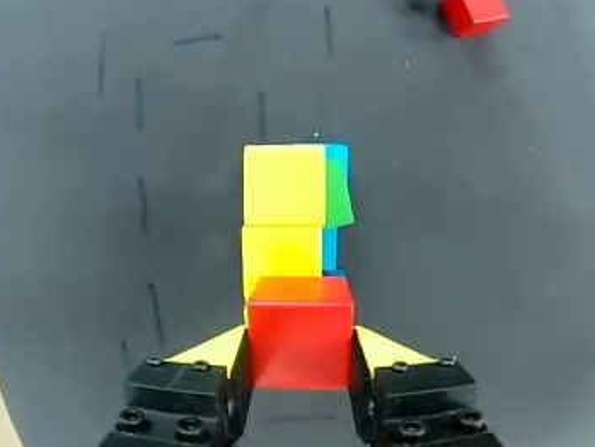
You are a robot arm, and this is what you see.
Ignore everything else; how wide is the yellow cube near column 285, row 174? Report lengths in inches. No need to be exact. 1in
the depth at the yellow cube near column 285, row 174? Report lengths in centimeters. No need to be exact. 13cm
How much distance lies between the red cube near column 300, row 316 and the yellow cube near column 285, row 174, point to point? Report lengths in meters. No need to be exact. 0.05m
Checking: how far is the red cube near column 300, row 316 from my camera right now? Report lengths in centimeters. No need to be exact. 10cm
